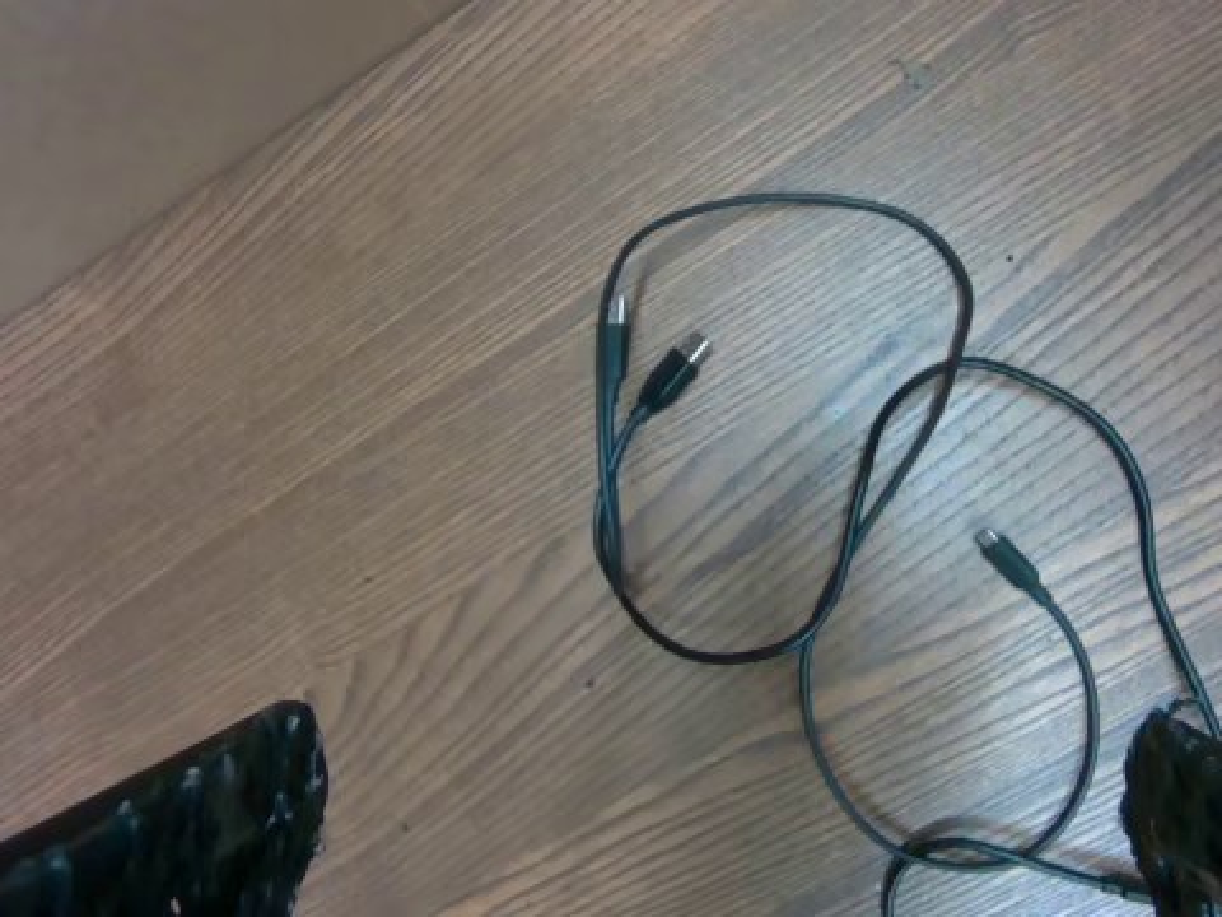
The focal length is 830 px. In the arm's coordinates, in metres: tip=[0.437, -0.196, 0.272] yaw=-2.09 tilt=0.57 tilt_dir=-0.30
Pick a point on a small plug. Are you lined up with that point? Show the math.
Small plug: pixel (673, 373)
Where the gripper would land: (818, 595)
Offset right in the image: about -0.065 m
Offset up in the image: about 0.099 m
Image right, in the arm's axes = (cos(yaw), sin(yaw)) = (cos(-2.09), sin(-2.09)) = (-0.496, -0.868)
Image up, in the arm's axes = (-sin(yaw), cos(yaw)) = (0.868, -0.496)
Move = offset right * image right + offset up * image up = -0.065 * (-0.496, -0.868) + 0.099 * (0.868, -0.496) = (0.118, 0.007) m
Target = tip + move = (0.437, -0.196) + (0.118, 0.007) = (0.555, -0.189) m
Distance to move = sqrt(0.118^2 + 0.007^2) = 0.118 m
Lined up (within 0.02 m)? 0.118 >= 0.02, so no
